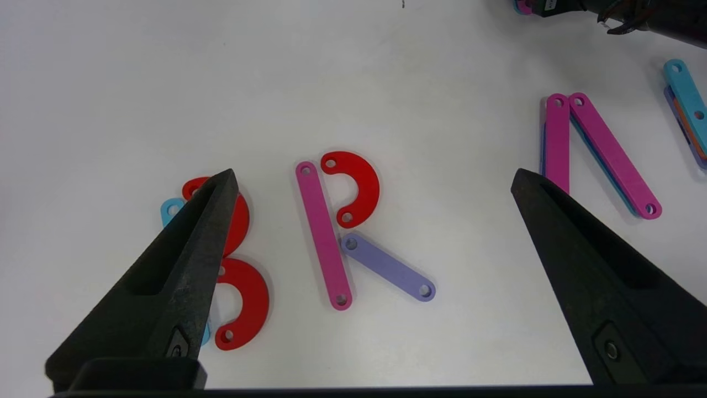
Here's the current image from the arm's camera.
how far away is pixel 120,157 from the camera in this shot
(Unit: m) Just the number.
0.321
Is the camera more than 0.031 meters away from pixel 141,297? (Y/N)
Y
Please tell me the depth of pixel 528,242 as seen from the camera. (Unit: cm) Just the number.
30.7
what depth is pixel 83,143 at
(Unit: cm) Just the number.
32.4
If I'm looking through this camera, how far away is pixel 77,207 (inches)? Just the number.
12.1
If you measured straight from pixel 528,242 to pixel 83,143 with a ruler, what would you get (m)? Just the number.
0.408
